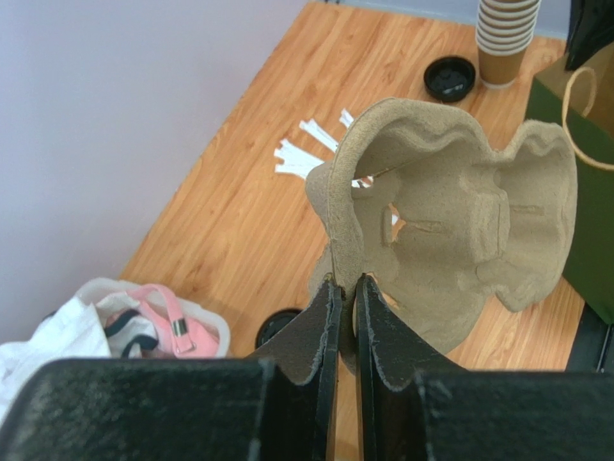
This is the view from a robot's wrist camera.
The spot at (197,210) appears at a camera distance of 77.7 cm.
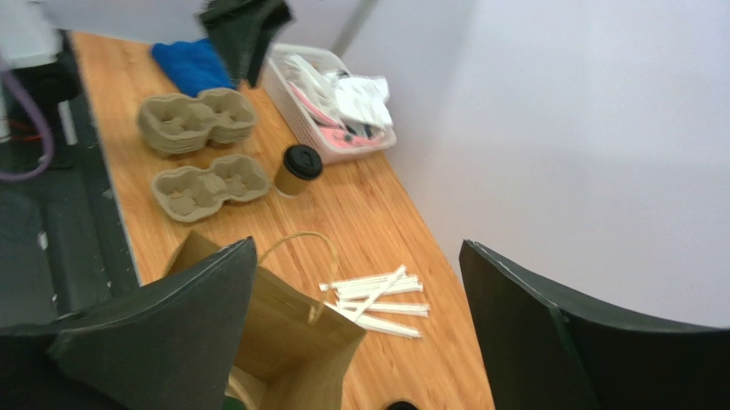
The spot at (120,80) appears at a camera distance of 71.6 cm.
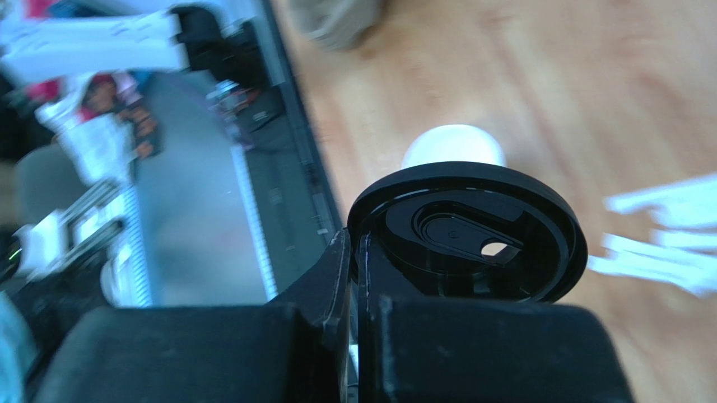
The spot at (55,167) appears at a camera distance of 95.2 cm.
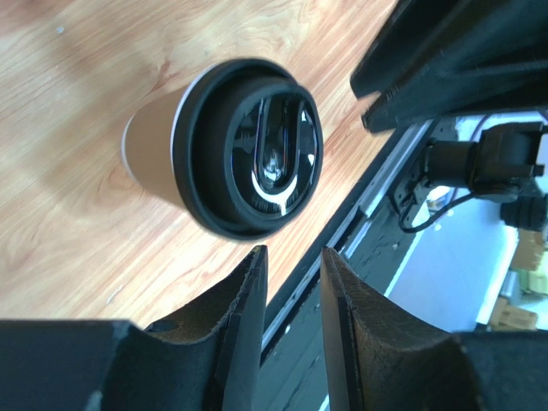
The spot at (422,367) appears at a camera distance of 3.9 cm.
